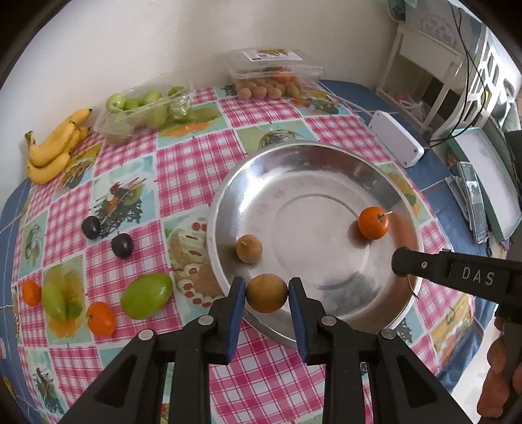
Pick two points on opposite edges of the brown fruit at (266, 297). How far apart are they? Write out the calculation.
Physical size ≈ 2.4 cm
Edges: (266, 273), (266, 313)
Size in the image = 313 − 273 = 40 px
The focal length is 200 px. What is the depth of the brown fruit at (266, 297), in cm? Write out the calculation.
Distance = focal length × physical size / size in the image = 200 × 2.4 / 40 = 12.0 cm
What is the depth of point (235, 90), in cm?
35.3
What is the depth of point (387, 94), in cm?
43.2
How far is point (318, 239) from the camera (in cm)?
21.2
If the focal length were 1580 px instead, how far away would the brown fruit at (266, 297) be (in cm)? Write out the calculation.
Distance = focal length × physical size / size in the image = 1580 × 2.4 / 40 = 94.8 cm
